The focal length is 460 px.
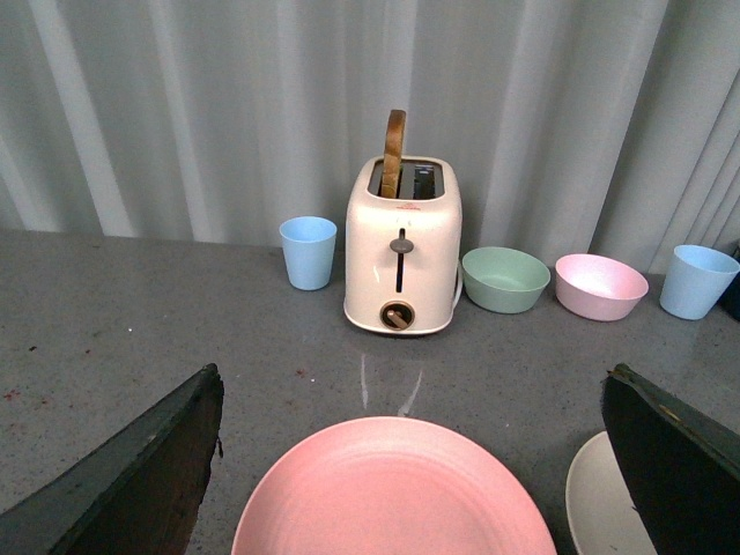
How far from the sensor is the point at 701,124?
1.891ft

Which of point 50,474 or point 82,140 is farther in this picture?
point 82,140

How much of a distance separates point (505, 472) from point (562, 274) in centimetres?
36.8

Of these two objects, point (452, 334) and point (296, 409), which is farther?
point (452, 334)

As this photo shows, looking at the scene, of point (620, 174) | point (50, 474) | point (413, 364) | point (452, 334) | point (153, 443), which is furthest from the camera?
point (620, 174)

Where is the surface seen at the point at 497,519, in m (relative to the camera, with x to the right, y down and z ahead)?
(0.100, 0.184, 0.358)

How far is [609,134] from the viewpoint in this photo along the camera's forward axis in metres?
0.60

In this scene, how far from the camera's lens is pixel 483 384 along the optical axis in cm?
49.5

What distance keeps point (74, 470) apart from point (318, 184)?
654mm

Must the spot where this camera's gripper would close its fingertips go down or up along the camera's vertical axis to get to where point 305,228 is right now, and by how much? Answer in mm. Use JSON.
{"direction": "up", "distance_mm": 101}

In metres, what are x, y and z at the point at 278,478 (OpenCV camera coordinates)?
(-0.073, 0.155, 0.368)

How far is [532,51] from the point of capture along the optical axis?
56.9 cm

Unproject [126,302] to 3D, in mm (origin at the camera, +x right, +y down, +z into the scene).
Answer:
(-321, 24, 606)

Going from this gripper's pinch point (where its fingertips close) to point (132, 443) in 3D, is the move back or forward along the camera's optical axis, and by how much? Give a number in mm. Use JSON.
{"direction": "back", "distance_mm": 30}

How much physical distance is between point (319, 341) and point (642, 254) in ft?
1.69

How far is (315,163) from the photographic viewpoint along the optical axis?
67.5 centimetres

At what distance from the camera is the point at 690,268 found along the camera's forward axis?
585 mm

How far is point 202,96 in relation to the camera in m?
0.64

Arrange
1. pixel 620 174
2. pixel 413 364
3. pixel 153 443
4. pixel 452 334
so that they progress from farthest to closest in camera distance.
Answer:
pixel 620 174 > pixel 452 334 > pixel 413 364 > pixel 153 443

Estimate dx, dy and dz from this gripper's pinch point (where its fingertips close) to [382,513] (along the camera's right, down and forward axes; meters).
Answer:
(0.001, 0.161, 0.264)

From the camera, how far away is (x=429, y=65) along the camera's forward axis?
2.004 feet

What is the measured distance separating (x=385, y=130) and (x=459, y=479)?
1.523 feet

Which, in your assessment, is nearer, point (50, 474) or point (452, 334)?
point (50, 474)

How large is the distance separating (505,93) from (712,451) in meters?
0.60

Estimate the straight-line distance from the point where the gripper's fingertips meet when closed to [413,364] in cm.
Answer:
42.3

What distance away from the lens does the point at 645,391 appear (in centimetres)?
8.7

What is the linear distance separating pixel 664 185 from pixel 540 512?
1.623ft
